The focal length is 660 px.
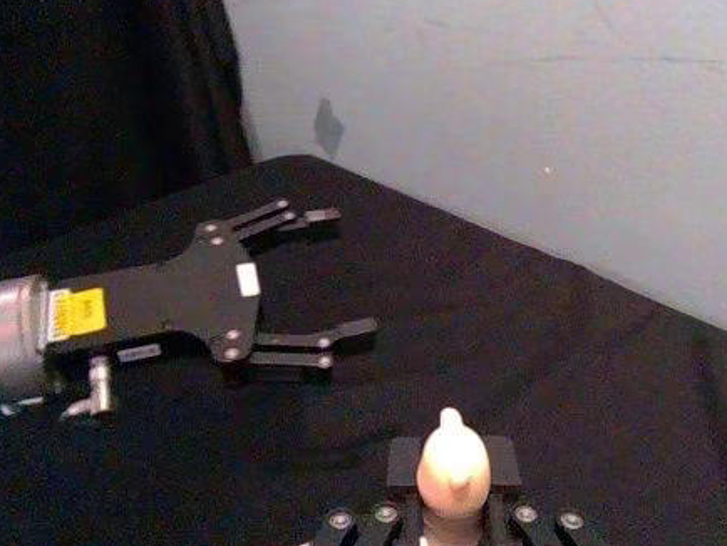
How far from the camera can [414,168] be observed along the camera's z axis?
0.662m

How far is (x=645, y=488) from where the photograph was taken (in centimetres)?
33.8

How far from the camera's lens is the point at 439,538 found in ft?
0.490

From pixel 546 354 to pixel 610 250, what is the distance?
113 millimetres

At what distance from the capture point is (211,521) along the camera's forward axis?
37.3cm

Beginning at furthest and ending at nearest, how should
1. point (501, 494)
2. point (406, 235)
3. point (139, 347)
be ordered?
1. point (406, 235)
2. point (139, 347)
3. point (501, 494)

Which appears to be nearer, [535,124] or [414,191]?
[535,124]

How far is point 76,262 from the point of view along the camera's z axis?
27.27 inches

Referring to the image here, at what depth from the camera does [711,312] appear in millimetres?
443

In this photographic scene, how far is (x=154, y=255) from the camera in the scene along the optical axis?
676mm

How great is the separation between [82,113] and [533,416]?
71.1 centimetres

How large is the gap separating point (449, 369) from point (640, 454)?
0.135m

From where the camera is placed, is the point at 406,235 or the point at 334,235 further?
the point at 406,235

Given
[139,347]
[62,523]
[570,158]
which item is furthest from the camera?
[570,158]

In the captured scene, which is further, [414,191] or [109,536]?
[414,191]

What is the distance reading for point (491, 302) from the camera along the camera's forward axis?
50.3 cm

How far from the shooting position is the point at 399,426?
410 mm

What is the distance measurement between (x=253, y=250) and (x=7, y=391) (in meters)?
0.128

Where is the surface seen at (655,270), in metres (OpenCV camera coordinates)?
(0.214, -0.002, 0.467)

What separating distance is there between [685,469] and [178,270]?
28.4 cm

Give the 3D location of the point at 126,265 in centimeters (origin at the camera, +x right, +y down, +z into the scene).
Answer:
(-23.2, -0.8, 67.0)

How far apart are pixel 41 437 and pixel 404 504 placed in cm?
39.0

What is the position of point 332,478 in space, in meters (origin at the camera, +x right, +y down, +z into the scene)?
(-0.017, 0.117, 0.384)
